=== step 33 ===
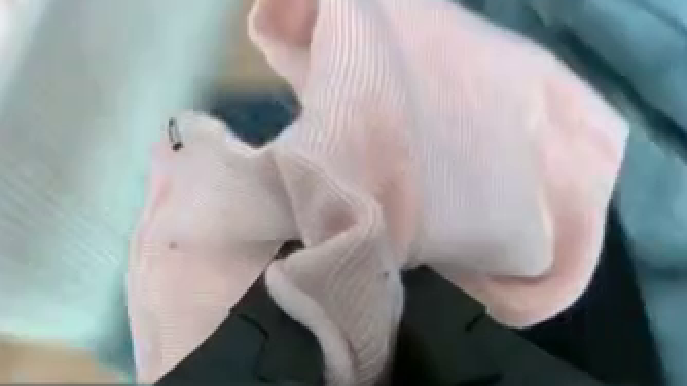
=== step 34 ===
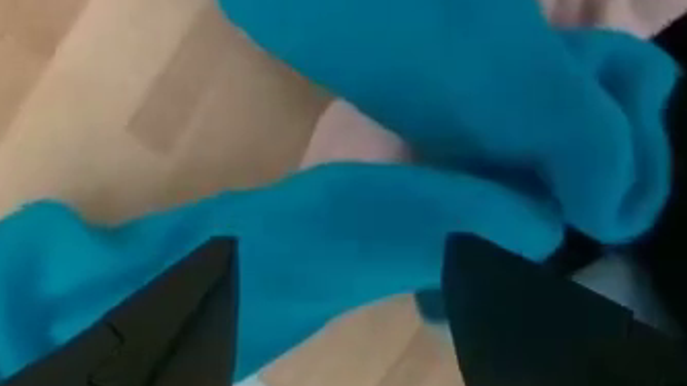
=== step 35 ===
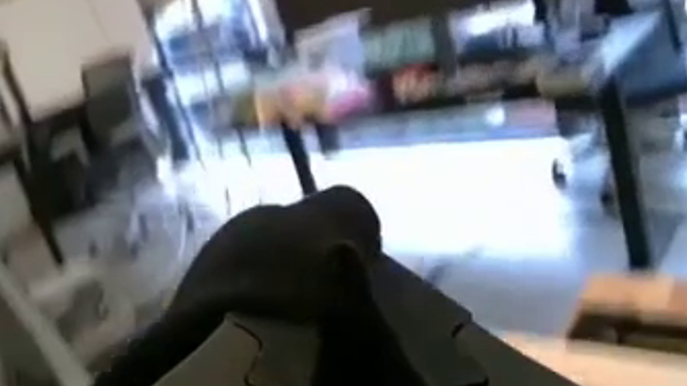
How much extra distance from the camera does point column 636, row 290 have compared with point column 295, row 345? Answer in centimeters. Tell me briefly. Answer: By about 80.9 cm.
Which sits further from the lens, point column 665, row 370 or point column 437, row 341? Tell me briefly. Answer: My answer is point column 665, row 370.
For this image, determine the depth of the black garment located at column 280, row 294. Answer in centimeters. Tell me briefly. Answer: Estimated at 7.9 cm.
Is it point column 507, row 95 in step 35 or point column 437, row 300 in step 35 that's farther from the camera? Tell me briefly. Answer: It's point column 507, row 95 in step 35.
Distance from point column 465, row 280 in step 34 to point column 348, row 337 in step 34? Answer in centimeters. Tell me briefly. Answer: roughly 12.3 cm
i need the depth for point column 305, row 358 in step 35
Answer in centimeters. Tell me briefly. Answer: It's about 6.6 cm away.
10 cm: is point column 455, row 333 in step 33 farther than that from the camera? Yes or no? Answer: no
